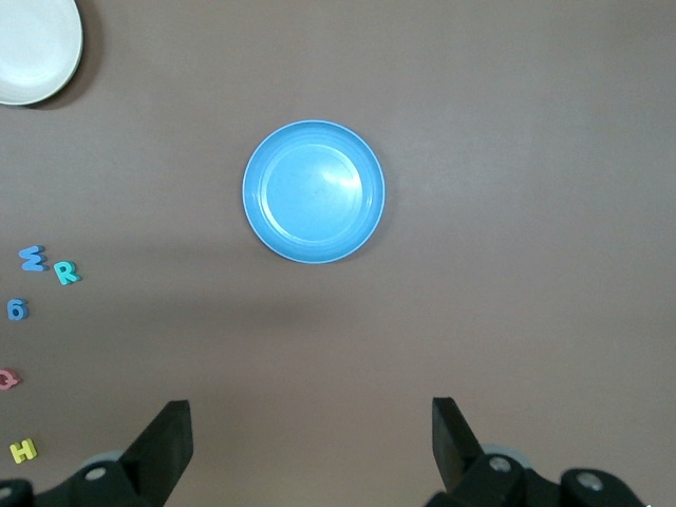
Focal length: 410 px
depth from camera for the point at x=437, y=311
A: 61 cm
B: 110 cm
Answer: A
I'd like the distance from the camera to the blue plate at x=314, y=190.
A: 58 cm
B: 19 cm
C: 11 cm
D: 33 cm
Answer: A
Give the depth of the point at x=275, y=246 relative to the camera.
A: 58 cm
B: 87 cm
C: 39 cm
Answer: A
